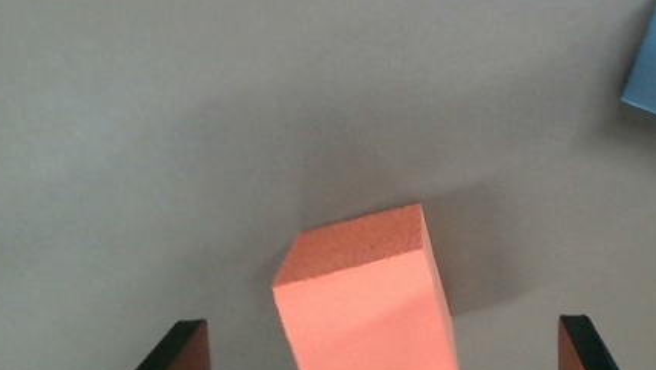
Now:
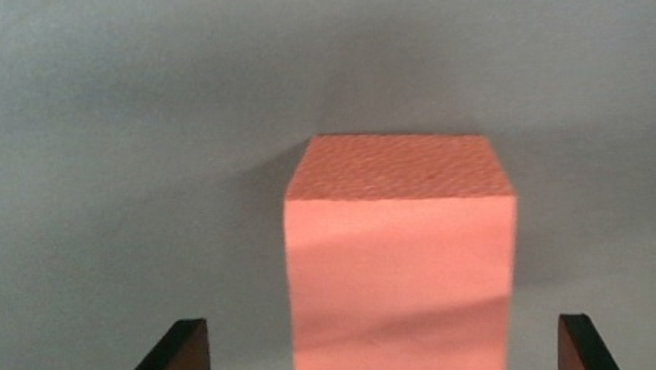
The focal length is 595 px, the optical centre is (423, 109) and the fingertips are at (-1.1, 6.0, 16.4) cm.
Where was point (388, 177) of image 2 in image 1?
[343, 254]
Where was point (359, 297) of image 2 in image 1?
[339, 341]
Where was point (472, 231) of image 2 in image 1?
[403, 278]
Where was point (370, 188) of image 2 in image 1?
[329, 265]
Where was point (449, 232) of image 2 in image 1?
[387, 283]
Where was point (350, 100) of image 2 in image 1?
[318, 202]
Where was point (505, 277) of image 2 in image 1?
[436, 306]
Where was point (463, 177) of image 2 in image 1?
[394, 241]
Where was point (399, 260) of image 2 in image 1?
[359, 310]
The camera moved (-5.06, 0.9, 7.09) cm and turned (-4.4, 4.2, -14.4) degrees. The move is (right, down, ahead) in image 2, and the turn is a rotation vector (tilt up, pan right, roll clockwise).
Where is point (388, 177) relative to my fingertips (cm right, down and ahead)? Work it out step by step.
Match in image 1: (343, 254)
Lens distortion: small
Without the rotation = (343, 254) rotated by (4.4, -4.2, 14.4) degrees = (272, 179)
Parallax in x = 272 − 388 = -116 px
Pixels from centre = 272 − 423 = -151 px
Depth = (focal length × move right − pixels from centre × move ahead) ÷ parallax = (595 × (-5.06) − (-151) × 7.09) ÷ (-116) = (-3010.7 − (-1070.59)) ÷ (-116) = -1940.11 ÷ (-116) = 16.7 cm
Right of the camera = (x − centre x) × depth ÷ focal length = (388 − 423) × 16.7 ÷ 595 = -1.0 cm
Down from the camera = (y − centre y) × depth ÷ focal length = (177 − 109) × 16.7 ÷ 595 = 1.9 cm
Offset = (right, down, depth) − fingertips = (-1.0, 1.9, 16.7) − (-1.1, 6.0, 16.4) = (0.1, -4.1, 0.3) cm
Would the fingertips close on that exact spot? no
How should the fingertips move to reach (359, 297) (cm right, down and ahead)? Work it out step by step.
Match in image 1: (339, 341)
Lens distortion: small
Without the rotation = (339, 341) rotated by (4.4, -4.2, 14.4) degrees = (248, 261)
Parallax in x = 248 − 359 = -111 px
Pixels from centre = 248 − 423 = -175 px
Depth = (focal length × move right − pixels from centre × move ahead) ÷ parallax = (595 × (-5.06) − (-175) × 7.09) ÷ (-111) = (-3010.7 − (-1240.75)) ÷ (-111) = -1769.95 ÷ (-111) = 15.9 cm
Right of the camera = (x − centre x) × depth ÷ focal length = (359 − 423) × 15.9 ÷ 595 = -1.7 cm
Down from the camera = (y − centre y) × depth ÷ focal length = (297 − 109) × 15.9 ÷ 595 = 5.0 cm
Offset = (right, down, depth) − fingertips = (-1.7, 5.0, 15.9) − (-1.1, 6.0, 16.4) = (-0.6, -1.0, -0.5) cm
Would the fingertips close on that exact spot? maybe
